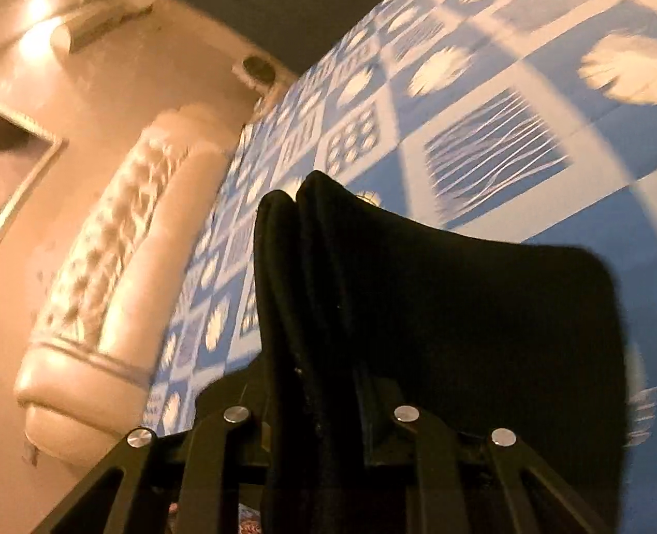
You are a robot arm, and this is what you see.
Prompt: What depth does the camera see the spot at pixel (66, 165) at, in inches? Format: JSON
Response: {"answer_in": 53.6}

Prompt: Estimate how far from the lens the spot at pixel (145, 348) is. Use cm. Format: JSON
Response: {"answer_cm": 107.9}

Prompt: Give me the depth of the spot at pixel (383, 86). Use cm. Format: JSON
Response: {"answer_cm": 58.2}

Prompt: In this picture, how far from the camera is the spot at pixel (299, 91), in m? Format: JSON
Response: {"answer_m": 1.309}

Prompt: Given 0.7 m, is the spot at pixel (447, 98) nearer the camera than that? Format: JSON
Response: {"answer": true}

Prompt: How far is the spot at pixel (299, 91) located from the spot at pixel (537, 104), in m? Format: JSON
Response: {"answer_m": 1.282}

